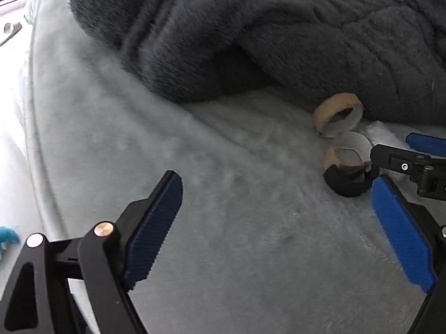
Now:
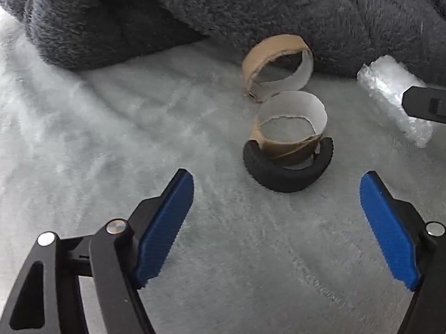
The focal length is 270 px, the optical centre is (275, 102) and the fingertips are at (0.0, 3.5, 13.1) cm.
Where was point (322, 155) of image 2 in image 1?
[371, 173]
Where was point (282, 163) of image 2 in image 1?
[348, 178]
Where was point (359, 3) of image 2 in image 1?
[391, 67]
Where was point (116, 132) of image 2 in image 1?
[234, 155]
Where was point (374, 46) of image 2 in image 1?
[400, 100]
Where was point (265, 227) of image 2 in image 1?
[342, 216]
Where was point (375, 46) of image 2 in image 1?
[400, 100]
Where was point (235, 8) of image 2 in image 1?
[318, 73]
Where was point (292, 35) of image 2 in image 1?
[350, 93]
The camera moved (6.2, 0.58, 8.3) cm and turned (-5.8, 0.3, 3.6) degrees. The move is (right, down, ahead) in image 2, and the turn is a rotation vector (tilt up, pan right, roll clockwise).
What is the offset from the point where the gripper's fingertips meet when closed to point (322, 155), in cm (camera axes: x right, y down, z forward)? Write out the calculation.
Match in image 1: (371, 173)
Lens distortion: too large to triangulate
Estimated depth ≈ 14.2 cm
Right of the camera = (x - centre x) × depth / focal length = (322 - 275) × 14.2 / 270 = 2.5 cm
Down from the camera = (y - centre y) × depth / focal length = (155 - 102) × 14.2 / 270 = 2.8 cm
From the fingertips = (right, down, depth) - fingertips = (2.5, 2.8, 14.2) - (0.0, 3.5, 13.1) = (2.5, -0.7, 1.1) cm
Between the fingers? maybe
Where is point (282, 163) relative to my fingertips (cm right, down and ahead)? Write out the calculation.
Match in image 1: (348, 178)
Lens distortion: too large to triangulate
Estimated depth ≈ 14.6 cm
Right of the camera = (x - centre x) × depth / focal length = (282 - 275) × 14.6 / 270 = 0.4 cm
Down from the camera = (y - centre y) × depth / focal length = (163 - 102) × 14.6 / 270 = 3.3 cm
From the fingertips = (right, down, depth) - fingertips = (0.4, 3.3, 14.6) - (0.0, 3.5, 13.1) = (0.4, -0.2, 1.5) cm
Between the fingers? no
